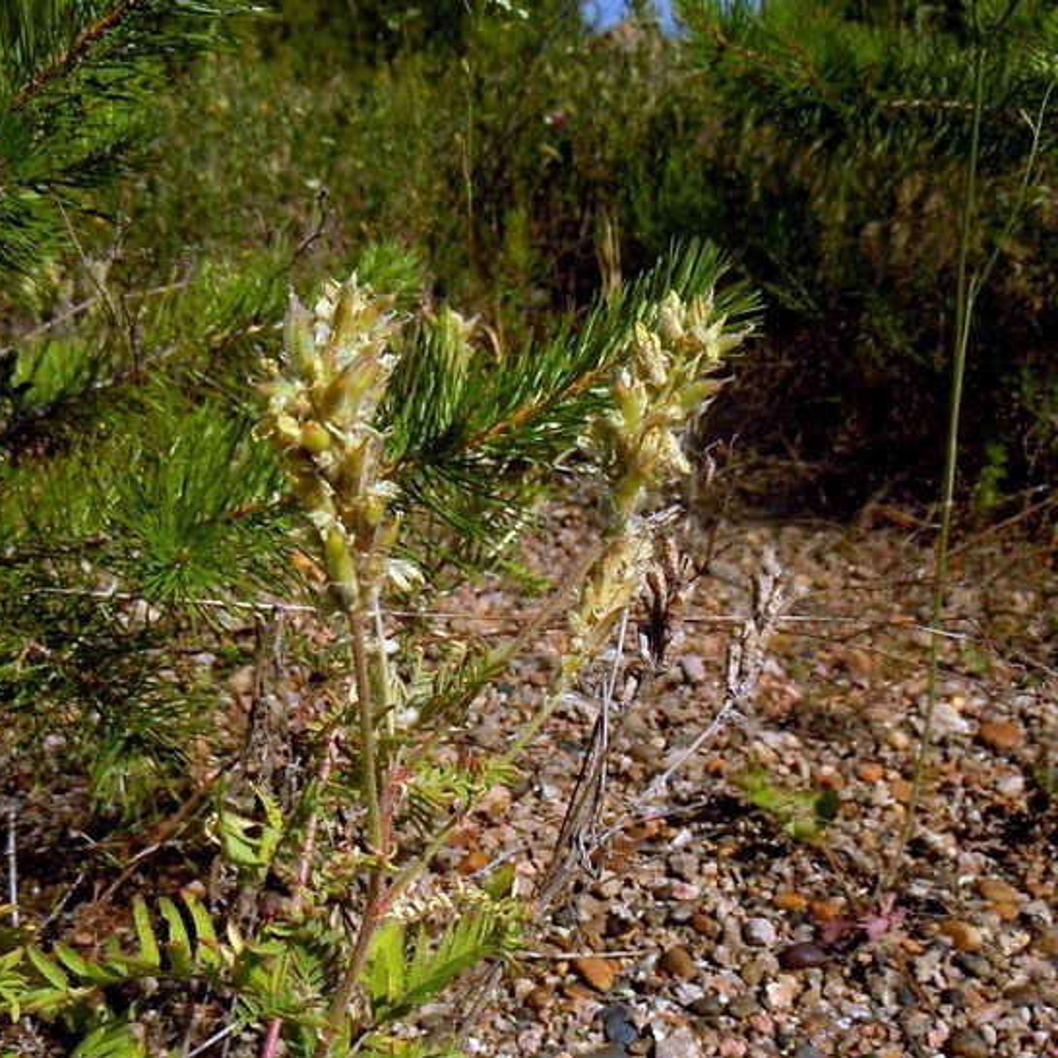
Guess how far pixel (334, 380) is from the lens.
Options: 24.2 centimetres | 44.6 centimetres
Answer: 44.6 centimetres
whats closer to the camera pixel (41, 66) or pixel (287, 378)
Options: pixel (287, 378) | pixel (41, 66)
Answer: pixel (287, 378)
Give the 3D distance separating the yellow flower cluster @ (338, 425) and pixel (37, 49).
Options: 29.5 centimetres | 45.5 centimetres
Answer: 29.5 centimetres
I want to know how far the yellow flower cluster @ (338, 425) is from the camera.
Options: 45.1 centimetres | 68.6 centimetres
Answer: 45.1 centimetres
How long would a straight line from pixel (334, 380) to pixel (287, 378) be?
Answer: 1.5 centimetres
Is the gap between the camera and pixel (37, 49) smaller than 30 centimetres?
Options: Yes | No
Answer: No
